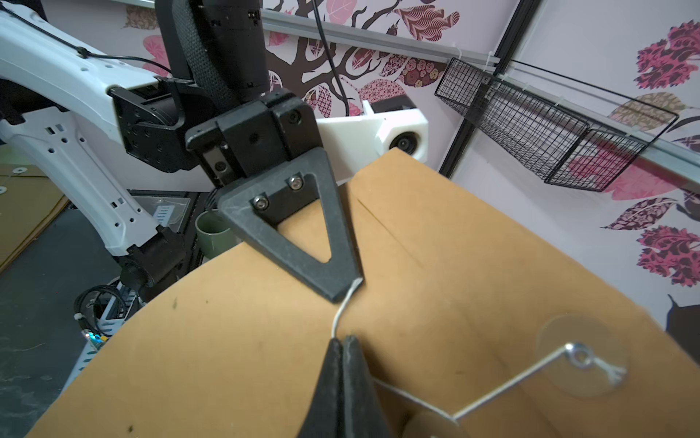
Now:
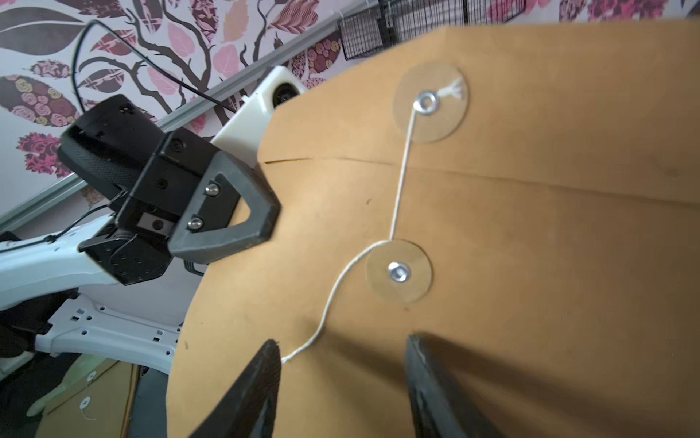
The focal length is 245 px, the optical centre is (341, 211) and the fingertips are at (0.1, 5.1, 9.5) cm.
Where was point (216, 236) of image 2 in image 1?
[279, 244]
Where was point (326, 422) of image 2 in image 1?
out of view
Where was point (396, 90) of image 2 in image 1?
[559, 317]
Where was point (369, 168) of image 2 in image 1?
[478, 344]
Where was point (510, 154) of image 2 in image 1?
out of view
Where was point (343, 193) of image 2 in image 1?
[441, 343]
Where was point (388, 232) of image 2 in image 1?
[455, 411]
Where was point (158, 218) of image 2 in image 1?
[224, 159]
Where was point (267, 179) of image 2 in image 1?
[353, 222]
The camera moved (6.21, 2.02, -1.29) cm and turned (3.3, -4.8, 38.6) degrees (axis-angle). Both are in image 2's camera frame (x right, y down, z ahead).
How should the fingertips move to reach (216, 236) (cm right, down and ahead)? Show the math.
In image 1: (279, 244)
Lens distortion: small
With the camera's turn undone = (279, 244) rotated by (-3.3, 4.8, -38.6) degrees = (337, 282)
Disparity in x = 337 - 216 = 121 px
Pixels from centre = 337 - 341 = -4 px
Depth = (focal length · move right - pixels from centre · move ahead) / disparity = (245 · 6.21 - (-4) · (-1.29)) / 121 = (1521.45 - 5.16) / 121 = 1516.29 / 121 = 12.5 cm
Right of the camera = (x - centre x) · depth / focal length = (216 - 341) · 12.5 / 245 = -6.4 cm
Down from the camera = (y - centre y) · depth / focal length = (236 - 211) · 12.5 / 245 = 1.3 cm
From the fingertips = (right, down, depth) - fingertips = (-6.4, 1.3, 12.5) - (0.1, 5.1, 9.5) = (-6.5, -3.8, 3.0) cm
If I closed now, would that point be between the fingertips? no
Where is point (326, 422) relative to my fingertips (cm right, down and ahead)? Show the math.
In image 1: out of view, so can't triangulate
Depth ≈ 9.6 cm
Right of the camera ≈ -0.6 cm
Down from the camera ≈ 7.7 cm
From the fingertips = (right, down, depth) - fingertips = (-0.6, 7.7, 9.6) - (0.1, 5.1, 9.5) = (-0.7, 2.6, 0.1) cm
If I closed now, would that point be between the fingertips? no
